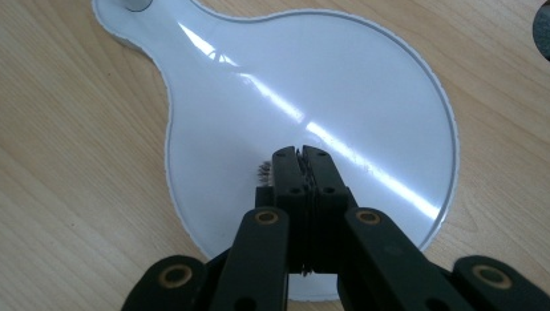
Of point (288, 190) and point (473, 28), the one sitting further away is point (473, 28).
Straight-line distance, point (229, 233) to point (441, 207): 0.122 m.
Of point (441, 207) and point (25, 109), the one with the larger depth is point (25, 109).
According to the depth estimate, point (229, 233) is 0.168 m from the camera.
